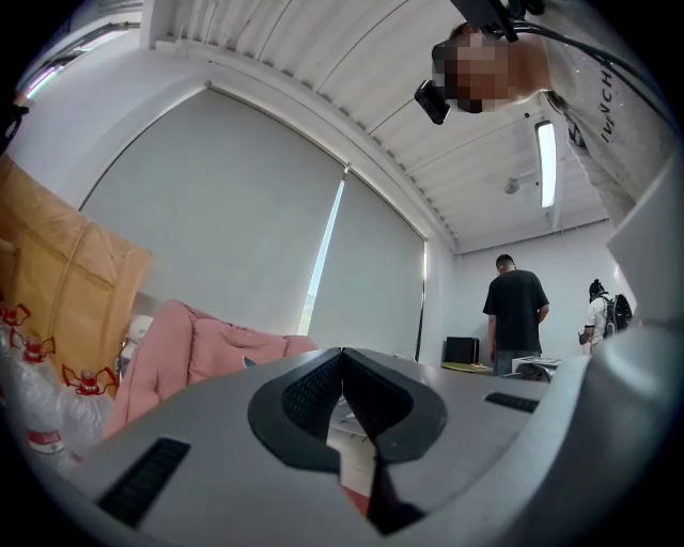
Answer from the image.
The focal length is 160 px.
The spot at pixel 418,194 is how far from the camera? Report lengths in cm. Maybe 195.0 centimeters.
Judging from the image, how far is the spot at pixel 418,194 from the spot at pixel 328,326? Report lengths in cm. 201.9 centimeters or so.
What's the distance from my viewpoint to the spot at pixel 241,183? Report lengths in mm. 904 millimeters or so.
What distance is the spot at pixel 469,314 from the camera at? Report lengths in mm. It's about 2306 millimeters away.
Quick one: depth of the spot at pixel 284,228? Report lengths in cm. The depth is 106.1 centimeters.
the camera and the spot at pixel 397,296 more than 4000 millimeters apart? No.
